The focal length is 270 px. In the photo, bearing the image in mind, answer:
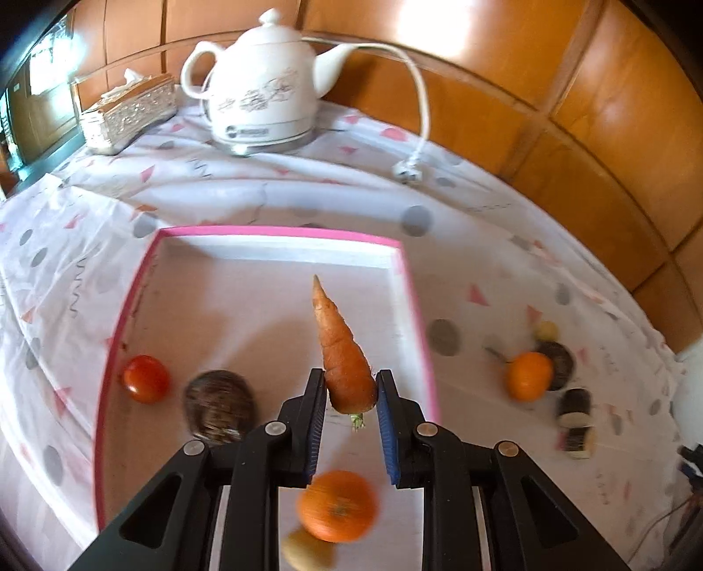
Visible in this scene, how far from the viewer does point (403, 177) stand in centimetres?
28.3

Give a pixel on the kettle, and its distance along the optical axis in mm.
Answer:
[263,83], 210 mm

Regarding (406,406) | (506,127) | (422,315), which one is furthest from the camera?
(506,127)

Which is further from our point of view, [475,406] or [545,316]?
[545,316]

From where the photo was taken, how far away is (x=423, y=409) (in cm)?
14.3

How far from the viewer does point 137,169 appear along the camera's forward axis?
0.24 meters

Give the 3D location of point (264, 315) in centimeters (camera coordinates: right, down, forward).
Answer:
(-5.7, 0.6, 17.5)

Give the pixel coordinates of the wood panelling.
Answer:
(439,26)

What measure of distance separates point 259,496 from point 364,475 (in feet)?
0.35

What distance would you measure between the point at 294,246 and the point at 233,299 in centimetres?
5.8

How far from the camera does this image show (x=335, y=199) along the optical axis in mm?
233

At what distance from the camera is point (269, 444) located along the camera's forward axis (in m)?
0.07

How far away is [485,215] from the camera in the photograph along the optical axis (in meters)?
0.30

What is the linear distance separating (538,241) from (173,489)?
44.2 cm

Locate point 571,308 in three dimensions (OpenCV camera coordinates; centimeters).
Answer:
(28.8, 0.3, 26.4)

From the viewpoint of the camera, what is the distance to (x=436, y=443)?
66 mm

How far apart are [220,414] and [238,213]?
0.587 ft

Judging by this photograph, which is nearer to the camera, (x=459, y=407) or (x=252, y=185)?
(x=459, y=407)

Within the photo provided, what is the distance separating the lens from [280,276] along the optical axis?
19.2 cm
